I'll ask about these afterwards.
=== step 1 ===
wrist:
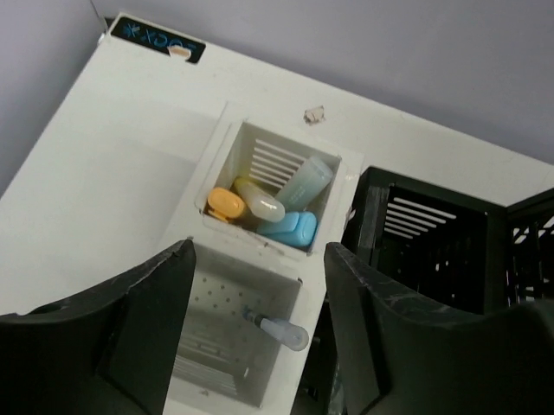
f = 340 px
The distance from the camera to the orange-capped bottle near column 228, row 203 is 21 centimetres.
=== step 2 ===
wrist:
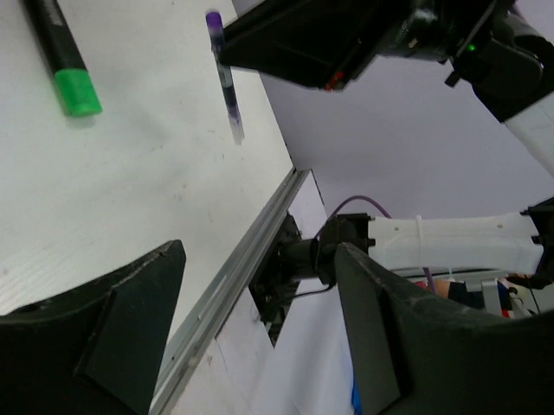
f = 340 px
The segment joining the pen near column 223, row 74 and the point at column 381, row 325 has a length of 20 centimetres.
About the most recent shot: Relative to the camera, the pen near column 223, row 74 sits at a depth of 23 centimetres.
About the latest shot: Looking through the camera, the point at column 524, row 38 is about 25 centimetres away.
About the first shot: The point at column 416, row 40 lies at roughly 34 centimetres from the camera.
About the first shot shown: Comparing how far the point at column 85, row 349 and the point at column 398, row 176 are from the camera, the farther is the point at column 398, row 176.
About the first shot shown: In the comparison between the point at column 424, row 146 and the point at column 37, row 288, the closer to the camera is the point at column 37, row 288.
